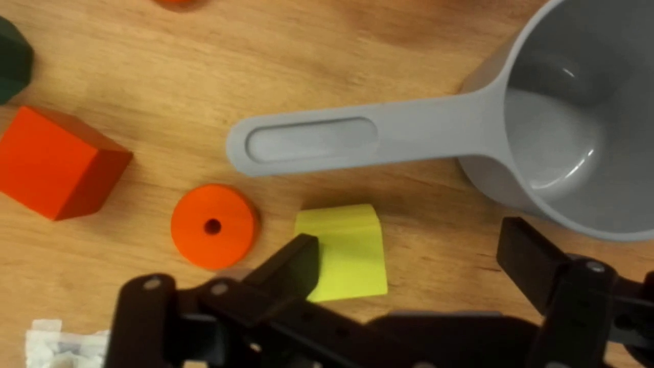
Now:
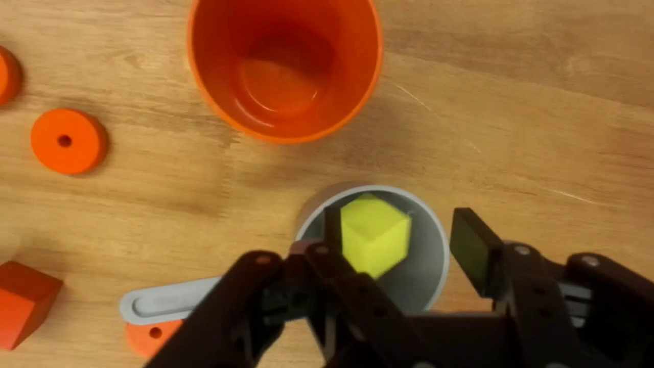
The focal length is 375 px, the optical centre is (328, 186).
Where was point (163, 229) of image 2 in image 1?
[273, 94]
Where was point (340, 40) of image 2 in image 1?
out of view
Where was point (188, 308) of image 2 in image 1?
[331, 148]
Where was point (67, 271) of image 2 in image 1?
[140, 139]
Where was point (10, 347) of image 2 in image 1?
[55, 217]
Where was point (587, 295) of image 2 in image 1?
on the gripper
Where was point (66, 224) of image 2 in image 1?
[148, 73]
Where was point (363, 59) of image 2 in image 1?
out of view
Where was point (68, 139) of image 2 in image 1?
out of view
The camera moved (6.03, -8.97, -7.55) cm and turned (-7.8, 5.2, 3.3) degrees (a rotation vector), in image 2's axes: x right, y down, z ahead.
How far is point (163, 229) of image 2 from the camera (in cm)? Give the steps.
Same point in image 1: (273, 94)
Lens distortion: small
Corrected for the turn = (273, 94) rotated by (7.8, -5.2, -3.3) degrees = (227, 40)
Disparity in y = 40 - 229 = -189 px
Pixels from centre = 40 - 186 = -146 px
Depth = (focal length × move down - pixels from centre × move ahead) / disparity = (375 × (-8.97) - (-146) × (-7.55)) / (-189) = (-3363.75 - 1102.3) / (-189) = -4466.05 / (-189) = 23.6 cm
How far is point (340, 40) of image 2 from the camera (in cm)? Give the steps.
Same point in image 1: out of view, so can't triangulate
Depth by eye ≈ 19.7 cm
